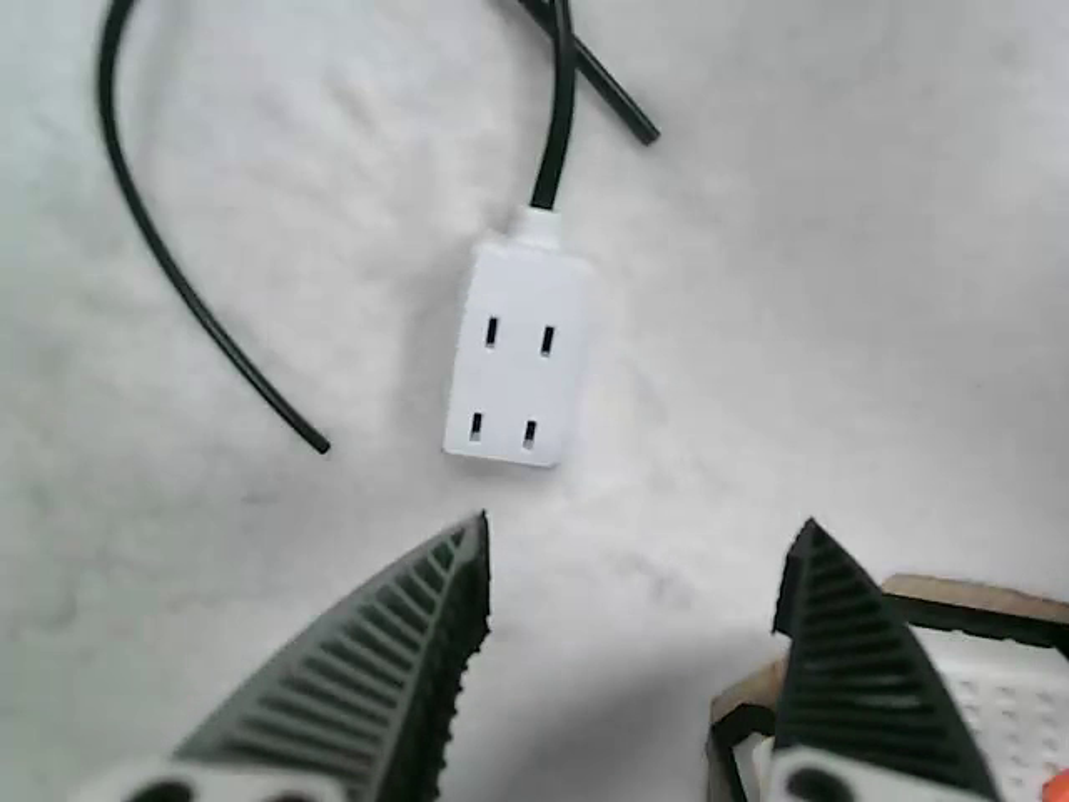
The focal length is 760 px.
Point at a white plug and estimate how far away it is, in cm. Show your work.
Location: (525, 326)
Opposite edges: (505, 460), (542, 212)
Size in the image = sqrt((542 - 505)^2 + (460 - 212)^2) = 251 px
Physical size: about 5.5 cm
Distance from the camera = focal length * physical size / size in the image = 760 * 5.5 / 251 = 16.7 cm
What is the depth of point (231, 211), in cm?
15.7
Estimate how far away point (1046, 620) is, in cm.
18.8
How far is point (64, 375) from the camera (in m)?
0.17
